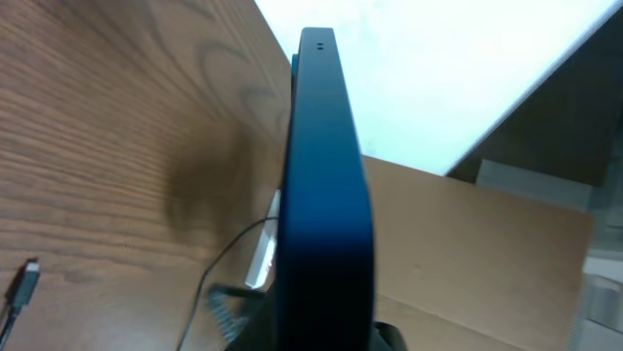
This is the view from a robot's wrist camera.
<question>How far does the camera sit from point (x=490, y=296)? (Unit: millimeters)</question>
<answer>Around 896 millimeters.</answer>
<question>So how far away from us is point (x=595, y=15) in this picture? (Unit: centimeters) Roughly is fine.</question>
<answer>Close to 28 centimeters.</answer>
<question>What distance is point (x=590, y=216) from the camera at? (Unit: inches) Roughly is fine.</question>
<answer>It's roughly 34 inches from the lens.</answer>
